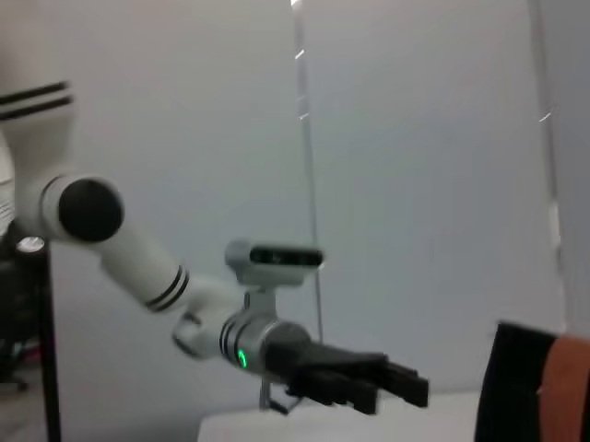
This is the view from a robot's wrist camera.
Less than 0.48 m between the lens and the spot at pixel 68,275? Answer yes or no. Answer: no
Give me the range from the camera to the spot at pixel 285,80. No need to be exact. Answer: approx. 0.89 m
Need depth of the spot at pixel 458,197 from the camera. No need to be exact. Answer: approx. 0.93 m
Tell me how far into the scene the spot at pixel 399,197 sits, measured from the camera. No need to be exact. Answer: approx. 0.92 m
